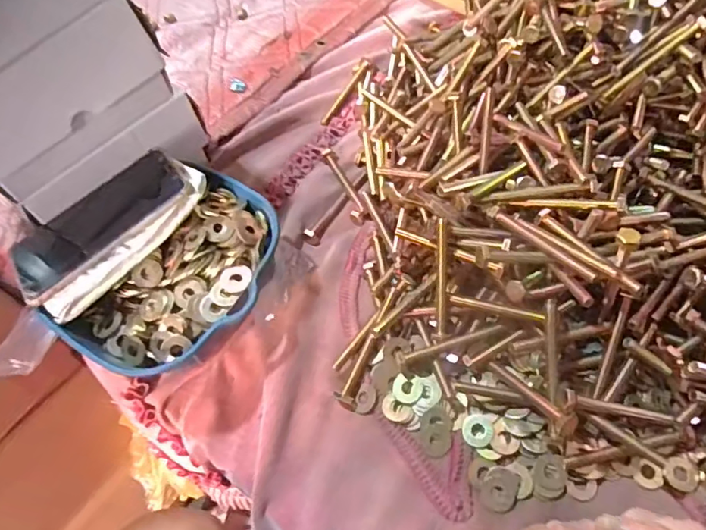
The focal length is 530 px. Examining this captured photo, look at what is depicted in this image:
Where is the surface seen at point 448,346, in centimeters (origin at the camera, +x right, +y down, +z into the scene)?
(8.2, 6.8, 44.7)

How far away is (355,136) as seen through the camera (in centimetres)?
61.4

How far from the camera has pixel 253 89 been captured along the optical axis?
66.8cm

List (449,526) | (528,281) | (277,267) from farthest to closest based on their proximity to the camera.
(277,267) → (528,281) → (449,526)

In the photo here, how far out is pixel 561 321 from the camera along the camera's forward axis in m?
0.432

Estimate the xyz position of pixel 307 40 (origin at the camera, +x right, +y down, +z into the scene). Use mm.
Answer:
(-60, -303, 709)

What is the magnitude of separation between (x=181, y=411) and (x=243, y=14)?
1.832 feet

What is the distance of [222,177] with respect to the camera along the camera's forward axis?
19.37 inches

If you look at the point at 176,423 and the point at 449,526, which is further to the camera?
the point at 176,423

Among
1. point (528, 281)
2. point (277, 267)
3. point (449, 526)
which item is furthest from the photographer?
point (277, 267)

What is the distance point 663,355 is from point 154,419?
0.422 meters

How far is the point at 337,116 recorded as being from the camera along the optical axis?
62.7 centimetres

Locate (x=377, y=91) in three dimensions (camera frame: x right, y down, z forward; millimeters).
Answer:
(31, -212, 637)

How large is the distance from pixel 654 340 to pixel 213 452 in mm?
371

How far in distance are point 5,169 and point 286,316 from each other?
0.839 feet

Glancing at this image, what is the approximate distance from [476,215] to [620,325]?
0.148 m

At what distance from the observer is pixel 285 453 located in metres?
0.437

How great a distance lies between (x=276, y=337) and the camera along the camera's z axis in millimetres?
482

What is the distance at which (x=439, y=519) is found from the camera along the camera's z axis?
398 millimetres

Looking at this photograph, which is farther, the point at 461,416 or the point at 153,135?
the point at 153,135

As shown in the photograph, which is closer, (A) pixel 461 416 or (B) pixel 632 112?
(A) pixel 461 416

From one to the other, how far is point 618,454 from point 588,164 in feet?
0.836

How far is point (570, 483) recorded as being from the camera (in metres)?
0.398
